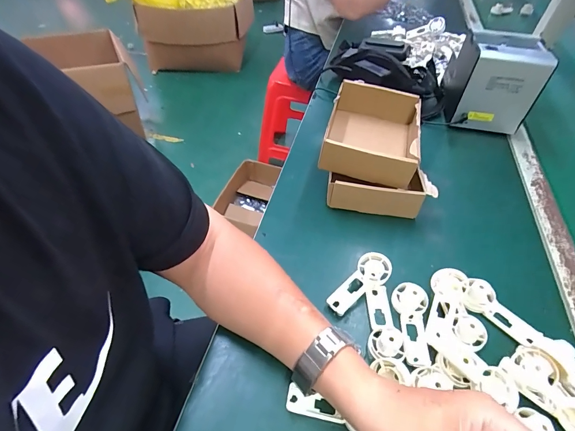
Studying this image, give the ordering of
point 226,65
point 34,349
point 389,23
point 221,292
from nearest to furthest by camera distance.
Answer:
point 34,349, point 221,292, point 389,23, point 226,65

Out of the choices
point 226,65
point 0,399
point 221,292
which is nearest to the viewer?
point 0,399

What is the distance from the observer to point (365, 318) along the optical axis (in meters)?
0.396

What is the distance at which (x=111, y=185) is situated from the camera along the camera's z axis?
0.814ft

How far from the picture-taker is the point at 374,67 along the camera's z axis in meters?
0.665

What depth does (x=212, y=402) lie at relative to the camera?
0.324 meters

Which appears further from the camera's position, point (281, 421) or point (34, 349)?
point (281, 421)

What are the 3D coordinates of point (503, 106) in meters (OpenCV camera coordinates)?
(0.402, -0.202, 0.615)

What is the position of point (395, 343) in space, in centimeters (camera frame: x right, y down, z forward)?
(11.2, 13.2, 34.3)

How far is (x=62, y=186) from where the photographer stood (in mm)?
213

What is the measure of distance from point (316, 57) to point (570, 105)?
76.7cm

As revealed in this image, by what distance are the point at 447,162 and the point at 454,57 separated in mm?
284

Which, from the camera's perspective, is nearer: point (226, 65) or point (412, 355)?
point (412, 355)

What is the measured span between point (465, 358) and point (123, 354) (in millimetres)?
326

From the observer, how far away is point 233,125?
5.728 feet

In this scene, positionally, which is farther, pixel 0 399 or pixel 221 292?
pixel 221 292

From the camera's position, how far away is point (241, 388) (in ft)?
1.094

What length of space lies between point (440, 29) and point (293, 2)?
0.492 m

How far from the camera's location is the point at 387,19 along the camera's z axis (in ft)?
3.648

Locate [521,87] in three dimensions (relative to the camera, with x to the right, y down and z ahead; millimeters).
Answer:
(413, -227, 586)

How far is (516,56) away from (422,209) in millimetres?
319

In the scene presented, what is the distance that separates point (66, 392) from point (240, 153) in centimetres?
151.7

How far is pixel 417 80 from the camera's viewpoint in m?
0.692
